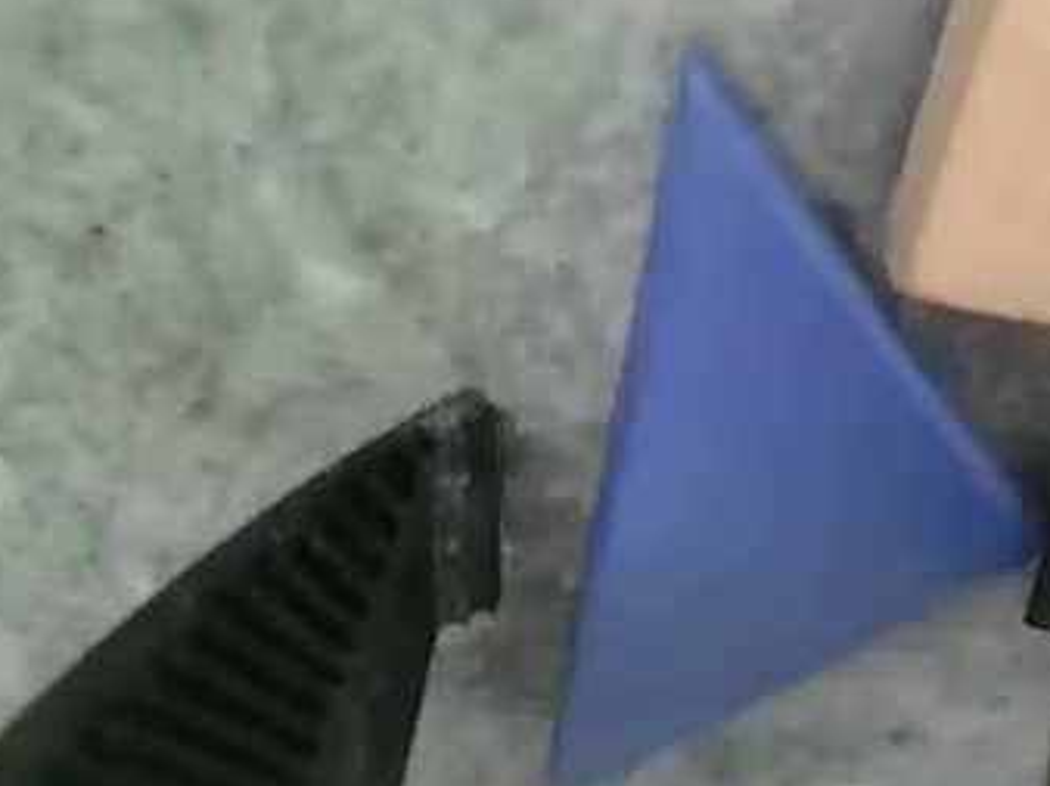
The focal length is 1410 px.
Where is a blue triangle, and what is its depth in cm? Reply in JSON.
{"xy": [799, 495], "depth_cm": 11.9}
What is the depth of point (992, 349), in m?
0.119
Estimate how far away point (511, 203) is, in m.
0.111
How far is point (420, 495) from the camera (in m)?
0.111
